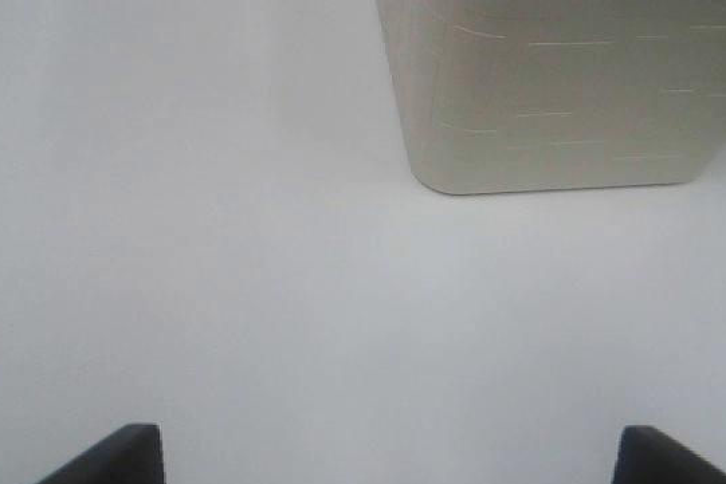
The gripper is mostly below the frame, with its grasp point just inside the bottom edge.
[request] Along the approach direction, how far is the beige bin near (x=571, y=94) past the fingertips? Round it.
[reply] roughly 28 centimeters
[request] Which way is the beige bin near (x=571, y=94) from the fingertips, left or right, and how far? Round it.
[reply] 10 centimeters right
